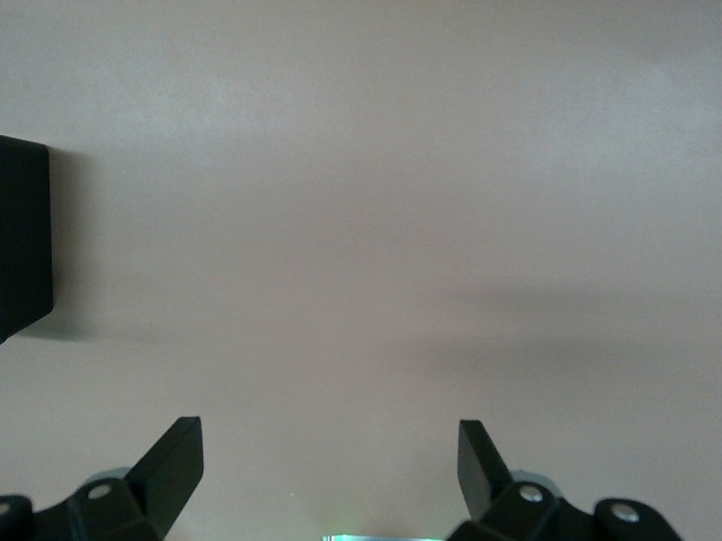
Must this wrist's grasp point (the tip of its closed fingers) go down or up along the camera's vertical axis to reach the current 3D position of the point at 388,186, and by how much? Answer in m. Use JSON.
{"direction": "up", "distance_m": 0.167}

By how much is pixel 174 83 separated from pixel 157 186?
12.5 centimetres

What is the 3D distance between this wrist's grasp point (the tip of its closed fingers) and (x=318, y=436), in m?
0.489

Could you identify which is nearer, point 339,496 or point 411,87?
point 411,87

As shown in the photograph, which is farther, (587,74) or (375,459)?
(375,459)

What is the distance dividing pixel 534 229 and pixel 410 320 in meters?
0.200

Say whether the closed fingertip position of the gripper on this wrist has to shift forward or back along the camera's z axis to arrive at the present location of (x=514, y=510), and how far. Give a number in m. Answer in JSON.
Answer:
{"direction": "back", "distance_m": 0.065}

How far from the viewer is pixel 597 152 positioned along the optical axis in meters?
0.542

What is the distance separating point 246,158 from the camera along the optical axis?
53.7 centimetres

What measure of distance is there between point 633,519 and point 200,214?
1.783ft

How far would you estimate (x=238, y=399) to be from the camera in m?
0.604

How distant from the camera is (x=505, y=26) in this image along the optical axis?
51.0 cm

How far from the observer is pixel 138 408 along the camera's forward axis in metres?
0.603

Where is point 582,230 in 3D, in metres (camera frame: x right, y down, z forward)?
(0.283, -0.054, 0.563)

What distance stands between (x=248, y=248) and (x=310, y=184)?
0.377 feet

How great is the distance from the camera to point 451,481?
25.08 inches

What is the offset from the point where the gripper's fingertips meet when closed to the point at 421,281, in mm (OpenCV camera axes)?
(86, -48, 409)

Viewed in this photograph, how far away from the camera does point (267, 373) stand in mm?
596

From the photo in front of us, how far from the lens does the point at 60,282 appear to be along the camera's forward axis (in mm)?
564

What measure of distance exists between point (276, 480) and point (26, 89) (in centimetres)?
60.1

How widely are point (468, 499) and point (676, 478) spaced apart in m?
0.703

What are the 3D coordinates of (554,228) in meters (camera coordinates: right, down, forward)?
(0.246, -0.057, 0.562)

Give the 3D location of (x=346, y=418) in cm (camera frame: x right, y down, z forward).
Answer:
(-2.4, 20.6, 61.3)

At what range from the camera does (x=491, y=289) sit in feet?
1.893
